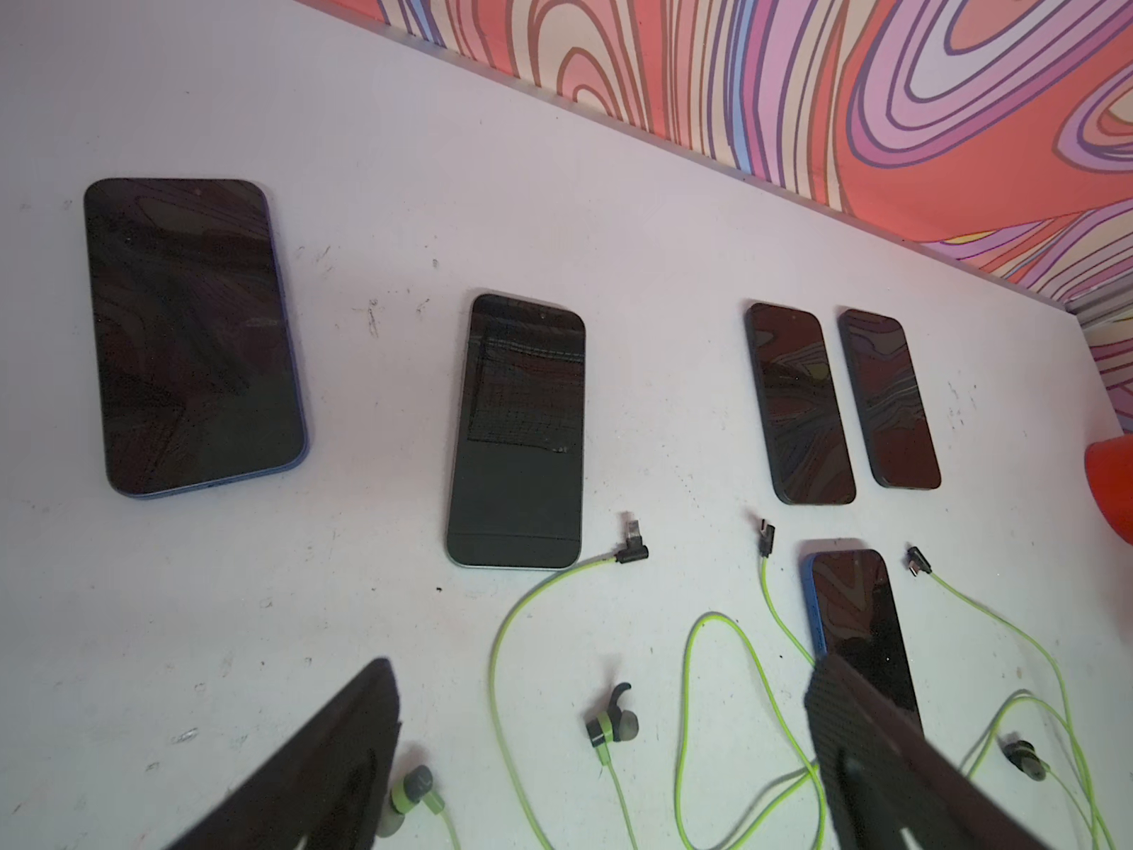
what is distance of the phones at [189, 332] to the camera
Estimated at 8.6 inches.
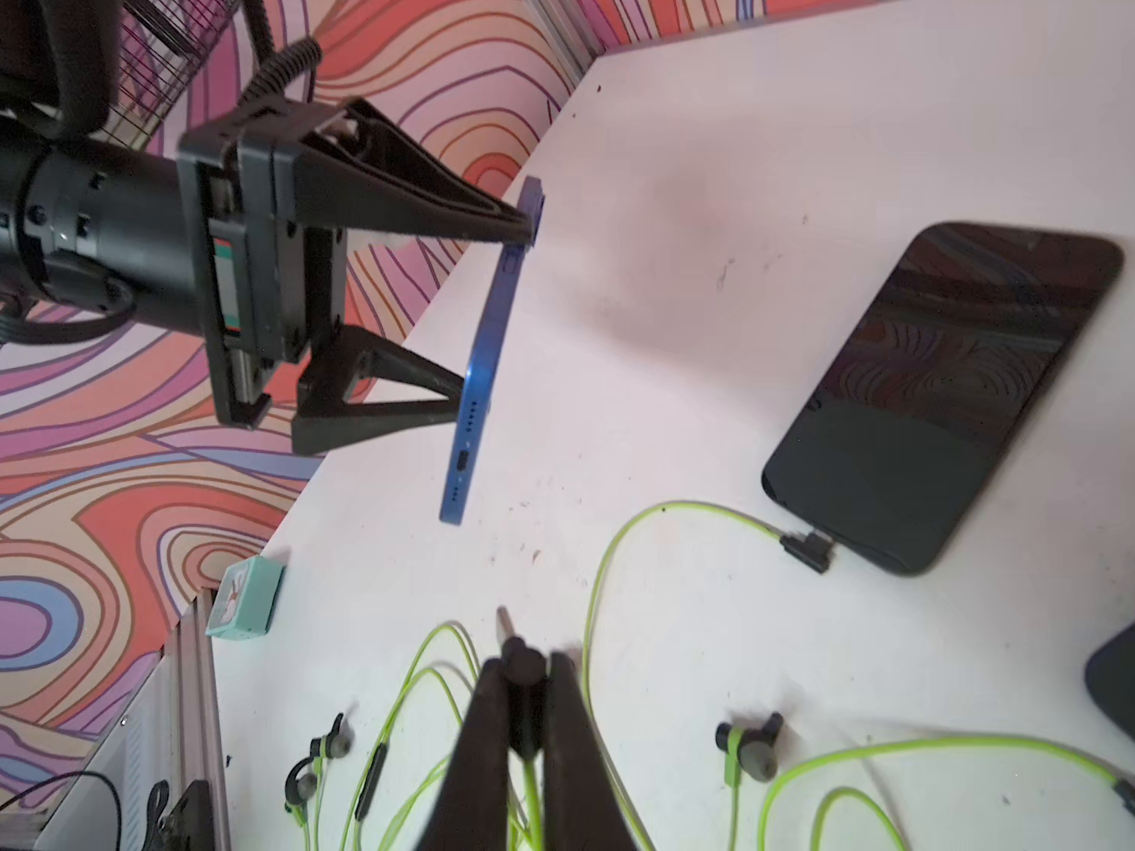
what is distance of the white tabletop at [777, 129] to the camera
Estimated at 13.9 inches.
